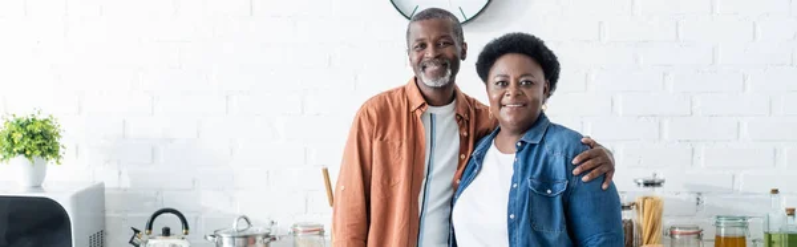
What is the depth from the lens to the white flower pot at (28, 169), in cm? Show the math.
Edges: (9, 164), (47, 164)
True size across the view ≈ 10.5 cm
Apparent size = 47 − 9 = 38 px
Focal length ≈ 1050 px
Distance from the camera = focal length × true size ÷ apparent size = 1050 × 10.5 ÷ 38 = 290.1 cm
